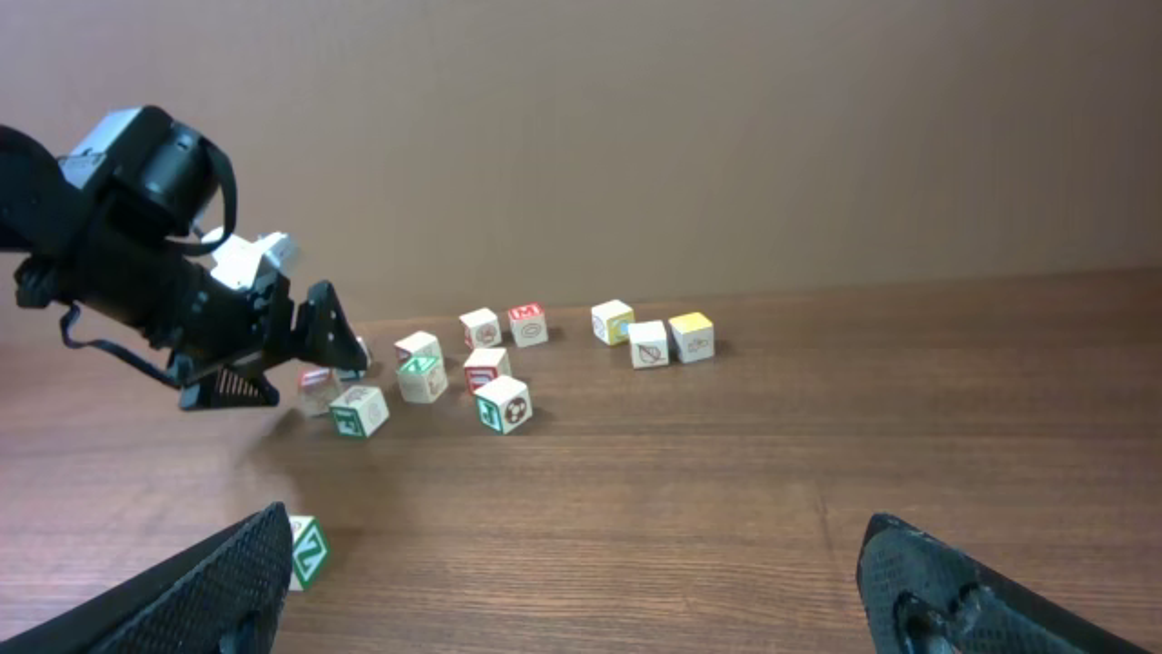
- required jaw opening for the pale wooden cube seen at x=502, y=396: 4.3 centimeters.
